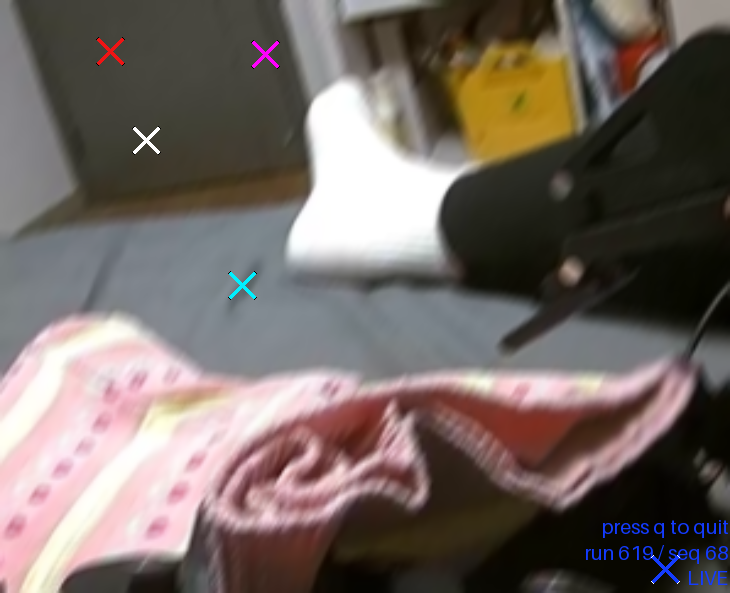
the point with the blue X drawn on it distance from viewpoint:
0.27 m
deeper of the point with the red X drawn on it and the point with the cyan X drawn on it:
the point with the red X drawn on it
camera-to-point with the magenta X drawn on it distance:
2.42 m
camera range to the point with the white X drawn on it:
2.61 m
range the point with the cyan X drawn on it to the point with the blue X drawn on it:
0.39 m
